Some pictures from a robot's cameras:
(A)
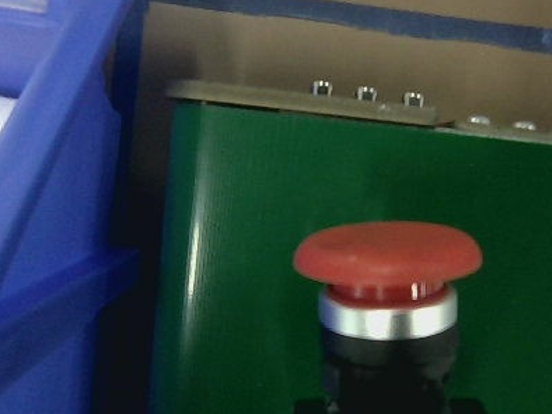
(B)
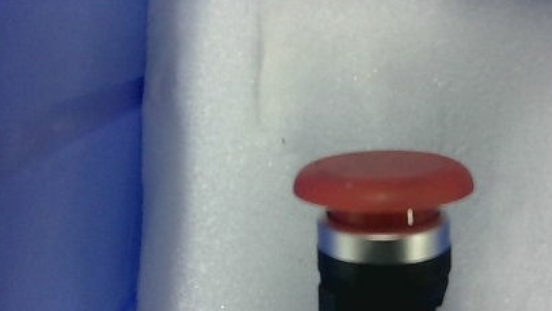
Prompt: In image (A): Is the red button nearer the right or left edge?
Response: Right

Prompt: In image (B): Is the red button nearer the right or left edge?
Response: Right

